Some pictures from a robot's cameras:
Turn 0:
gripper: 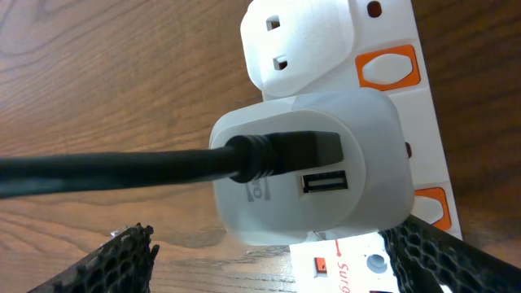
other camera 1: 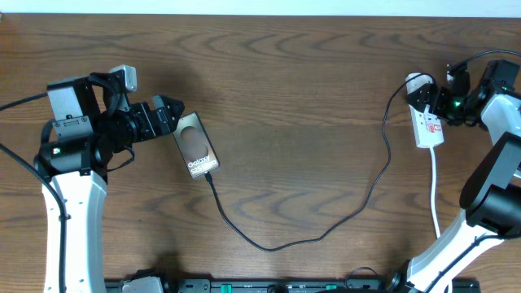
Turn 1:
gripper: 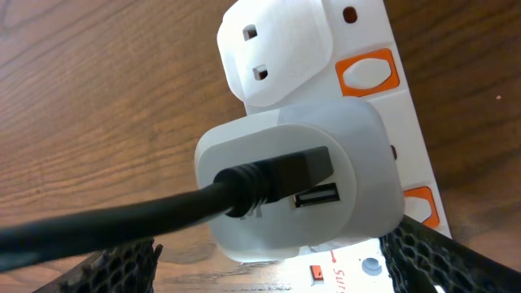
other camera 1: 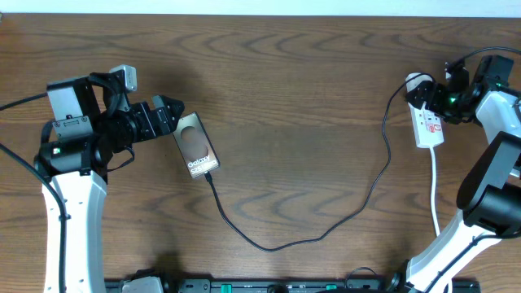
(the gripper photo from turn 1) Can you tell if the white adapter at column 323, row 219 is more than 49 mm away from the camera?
yes

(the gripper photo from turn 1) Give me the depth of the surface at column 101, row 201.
203 mm

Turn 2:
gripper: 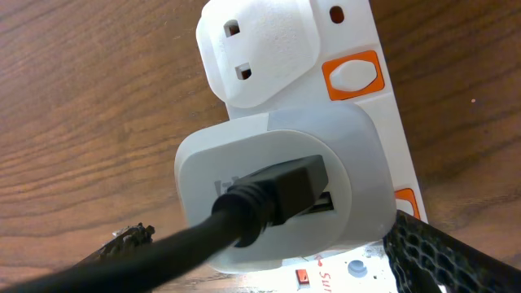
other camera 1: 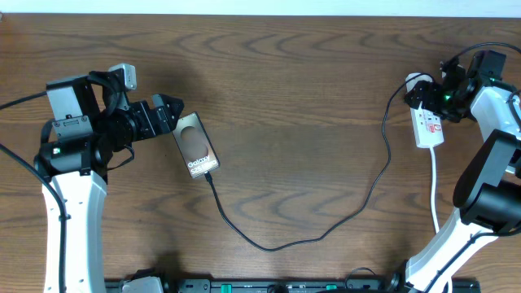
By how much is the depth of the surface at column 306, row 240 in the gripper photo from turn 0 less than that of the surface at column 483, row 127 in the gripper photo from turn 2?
24 mm

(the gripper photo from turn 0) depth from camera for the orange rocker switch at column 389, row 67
98 mm

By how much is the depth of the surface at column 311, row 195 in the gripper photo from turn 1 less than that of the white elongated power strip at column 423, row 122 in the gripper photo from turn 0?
21 mm

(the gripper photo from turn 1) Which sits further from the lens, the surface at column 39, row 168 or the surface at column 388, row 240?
the surface at column 39, row 168

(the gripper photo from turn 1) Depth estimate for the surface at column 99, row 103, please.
196 mm

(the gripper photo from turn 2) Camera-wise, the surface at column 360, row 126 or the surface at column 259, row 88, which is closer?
the surface at column 360, row 126

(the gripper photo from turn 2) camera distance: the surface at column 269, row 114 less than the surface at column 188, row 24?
yes

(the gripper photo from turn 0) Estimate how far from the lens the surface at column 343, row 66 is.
102 mm

